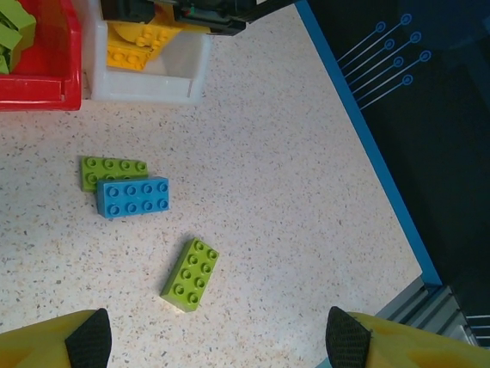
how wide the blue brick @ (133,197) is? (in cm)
Approx. 3.2 cm.
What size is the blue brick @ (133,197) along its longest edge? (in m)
Approx. 0.066 m.
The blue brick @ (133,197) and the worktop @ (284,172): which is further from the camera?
The worktop.
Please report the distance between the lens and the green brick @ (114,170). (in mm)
Approx. 320 mm.
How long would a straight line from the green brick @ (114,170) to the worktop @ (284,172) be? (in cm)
Approx. 24.0 cm.
